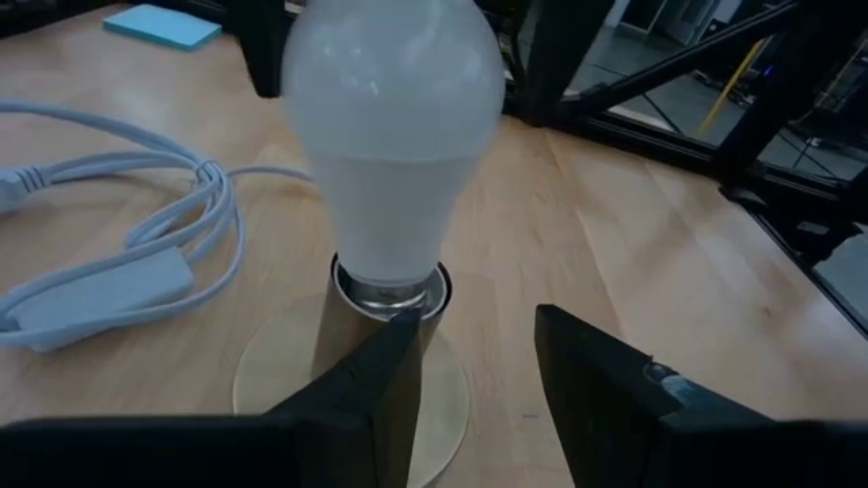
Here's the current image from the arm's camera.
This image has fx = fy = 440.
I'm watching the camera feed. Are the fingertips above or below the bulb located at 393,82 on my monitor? below
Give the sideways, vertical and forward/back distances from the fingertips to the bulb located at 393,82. 0.020 meters left, then 0.057 meters up, then 0.008 meters forward
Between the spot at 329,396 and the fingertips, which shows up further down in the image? the spot at 329,396
